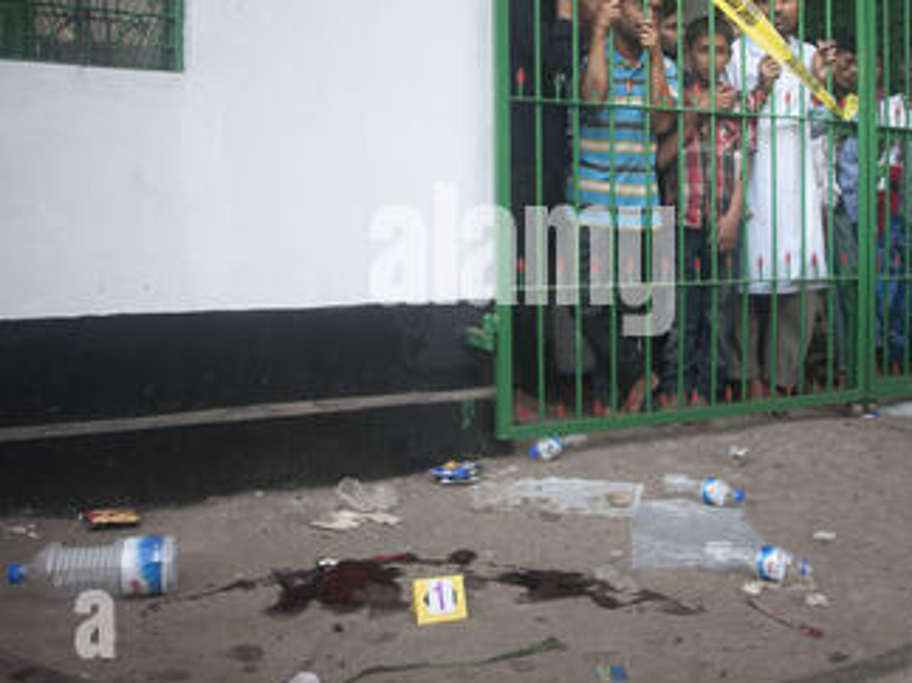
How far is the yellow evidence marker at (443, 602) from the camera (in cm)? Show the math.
Opposite edges: (412, 599), (466, 599)
True span across the view ≈ 13.0 cm
Apparent span = 466 - 412 = 54 px
Focal length ≈ 850 px
Distance = focal length · true span / apparent span = 850 · 13.0 / 54 = 204.6 cm
